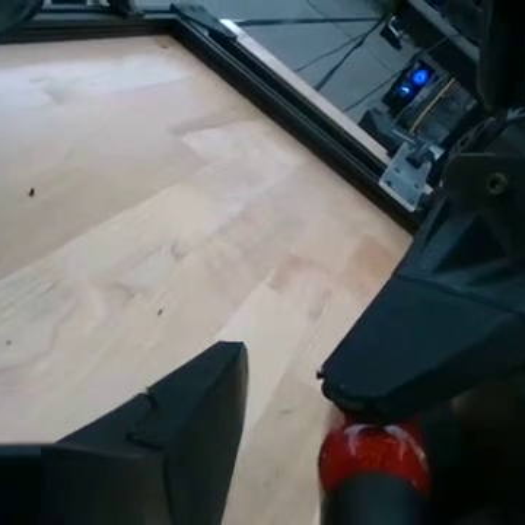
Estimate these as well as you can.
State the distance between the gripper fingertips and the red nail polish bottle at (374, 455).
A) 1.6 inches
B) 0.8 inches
A
